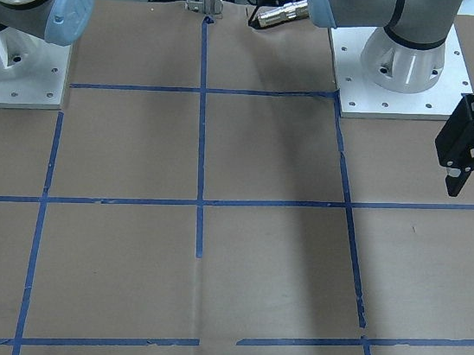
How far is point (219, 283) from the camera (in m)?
0.90
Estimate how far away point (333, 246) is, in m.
0.94
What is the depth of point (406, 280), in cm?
91.6
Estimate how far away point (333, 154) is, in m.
1.04
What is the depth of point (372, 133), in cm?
105.7
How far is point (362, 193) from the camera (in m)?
0.99
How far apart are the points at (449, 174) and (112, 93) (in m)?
0.72
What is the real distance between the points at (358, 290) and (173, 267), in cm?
28.1
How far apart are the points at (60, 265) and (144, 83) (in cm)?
38.9
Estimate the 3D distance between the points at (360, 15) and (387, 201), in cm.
30.0
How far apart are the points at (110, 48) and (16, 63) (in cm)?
17.8
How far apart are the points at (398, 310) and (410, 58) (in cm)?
45.5
